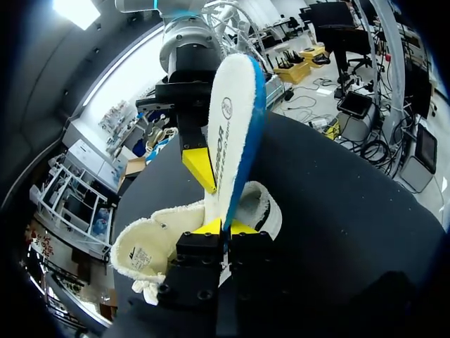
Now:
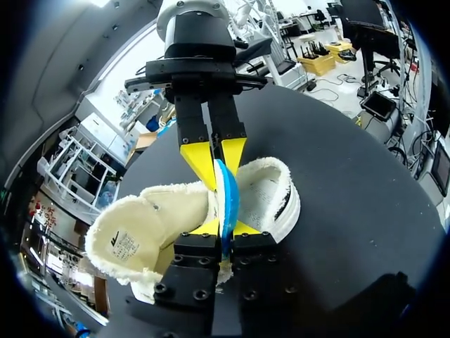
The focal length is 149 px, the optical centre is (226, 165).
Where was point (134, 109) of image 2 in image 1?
[119, 134]
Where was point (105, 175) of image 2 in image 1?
[96, 203]
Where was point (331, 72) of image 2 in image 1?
[307, 78]
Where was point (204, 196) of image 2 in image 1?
[202, 212]
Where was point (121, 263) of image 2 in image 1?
[139, 271]
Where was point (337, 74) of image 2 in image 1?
[313, 80]
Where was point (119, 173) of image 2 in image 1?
[111, 200]
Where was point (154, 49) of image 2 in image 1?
[135, 73]
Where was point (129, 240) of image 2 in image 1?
[143, 253]
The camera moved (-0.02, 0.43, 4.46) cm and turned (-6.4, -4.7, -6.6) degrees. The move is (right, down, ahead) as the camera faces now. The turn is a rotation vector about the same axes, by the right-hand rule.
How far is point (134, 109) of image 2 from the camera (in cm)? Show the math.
Same point in image 1: (119, 134)
Lens distortion: too large to triangulate
Estimated depth ≈ 363.3 cm
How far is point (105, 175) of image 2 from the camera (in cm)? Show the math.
Same point in image 1: (96, 203)
Lens distortion: too large to triangulate
Estimated depth ≈ 246.6 cm
